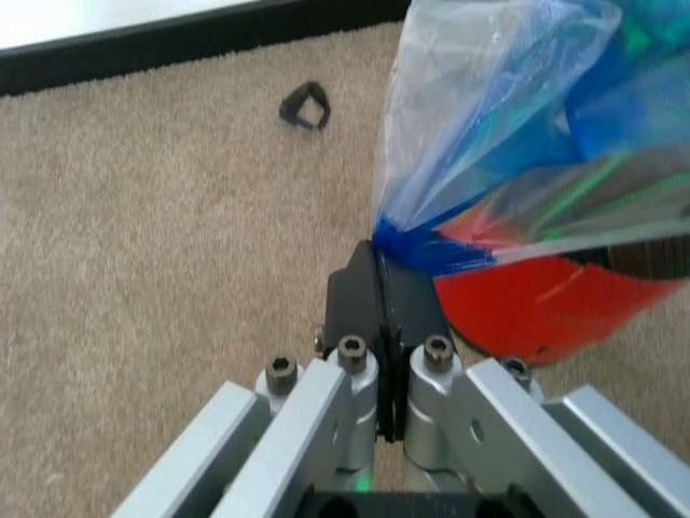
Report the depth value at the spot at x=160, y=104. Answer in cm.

Close to 47.5 cm.

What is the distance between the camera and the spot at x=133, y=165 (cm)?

The depth is 44.1 cm.

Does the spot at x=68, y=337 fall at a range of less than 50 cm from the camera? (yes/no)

yes

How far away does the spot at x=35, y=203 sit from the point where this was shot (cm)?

The depth is 42.7 cm.

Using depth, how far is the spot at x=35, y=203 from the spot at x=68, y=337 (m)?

Straight line: 0.164 m.

